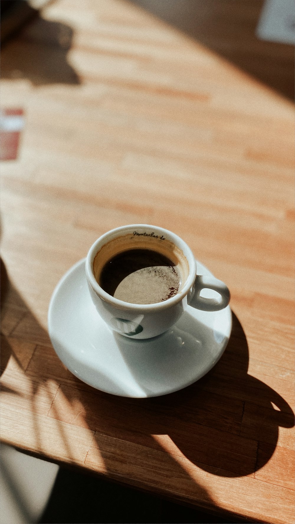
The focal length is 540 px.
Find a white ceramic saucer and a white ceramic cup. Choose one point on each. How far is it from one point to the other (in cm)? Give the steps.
White ceramic saucer: pixel (130, 354), depth ≈ 34.4 cm
White ceramic cup: pixel (159, 310), depth ≈ 31.3 cm
Offset in the image plane ≈ 3.5 cm
Depth offset = 34.4 − 31.3 = 3.1 cm
Straight-line distance = √(offset in the image plane² + depth offset²) = √(3.5² + 3.1²) = 4.7 cm
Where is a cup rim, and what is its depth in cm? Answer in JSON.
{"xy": [130, 304], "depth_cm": 31.1}
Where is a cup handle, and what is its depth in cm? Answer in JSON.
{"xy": [208, 301], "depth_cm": 33.7}
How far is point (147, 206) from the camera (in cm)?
45.7
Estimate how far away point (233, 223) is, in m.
0.45
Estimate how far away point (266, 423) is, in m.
0.34
